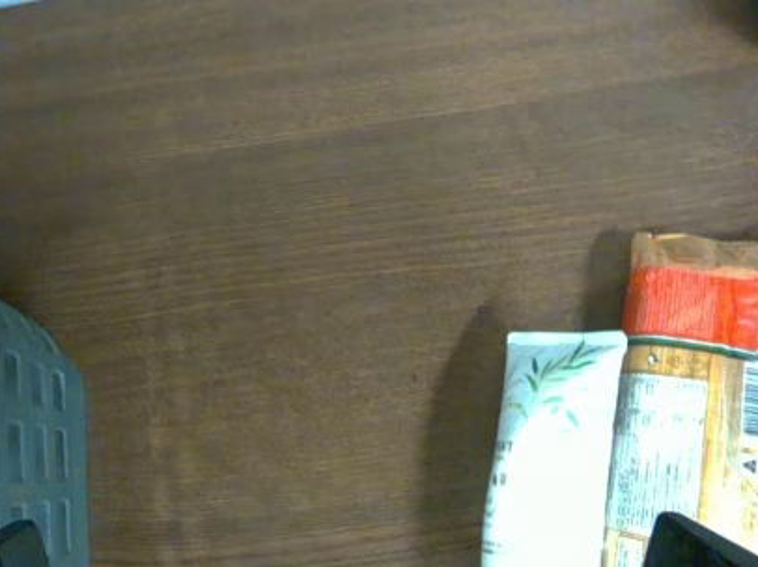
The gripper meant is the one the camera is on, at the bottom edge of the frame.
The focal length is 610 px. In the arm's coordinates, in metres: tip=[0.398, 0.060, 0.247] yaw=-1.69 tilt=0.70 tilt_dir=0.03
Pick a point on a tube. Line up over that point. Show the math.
Tube: pixel (546, 497)
Spot straight below the gripper: (402, 503)
Error right in the image ≈ 0.072 m
Error up in the image ≈ 0.005 m
Image right, in the arm's axes = (cos(yaw), sin(yaw)) = (cos(-1.69), sin(-1.69)) = (-0.119, -0.993)
Image up, in the arm's axes = (-sin(yaw), cos(yaw)) = (0.993, -0.119)
Move = error right × image right + error up × image up = 0.072 × (-0.119, -0.993) + 0.005 × (0.993, -0.119) = (-0.004, -0.072) m
New position = tip + move = (0.398, 0.060) + (-0.004, -0.072) = (0.394, -0.012) m
Distance to move = √((-0.004)² + (-0.072)²) = 0.072 m
Lined up before the move (within 0.02 m)? 0.072 ≥ 0.02, so no
